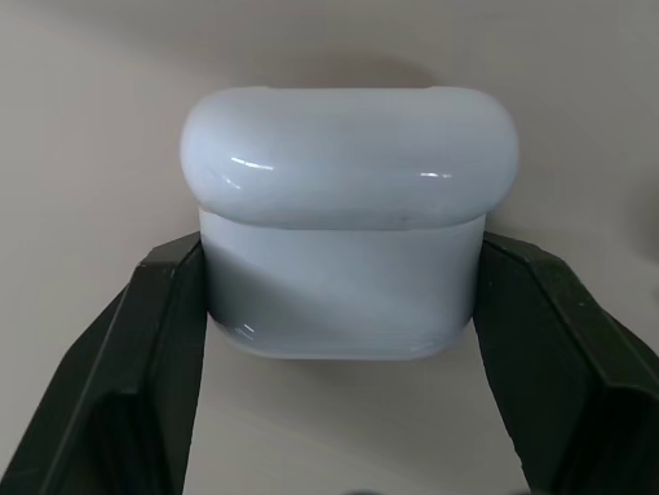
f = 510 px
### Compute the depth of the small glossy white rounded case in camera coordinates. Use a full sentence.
From the viewpoint of this photo, the small glossy white rounded case is 79 mm away.

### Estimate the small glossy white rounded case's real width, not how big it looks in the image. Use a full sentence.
The small glossy white rounded case is approximately 47 mm in width.

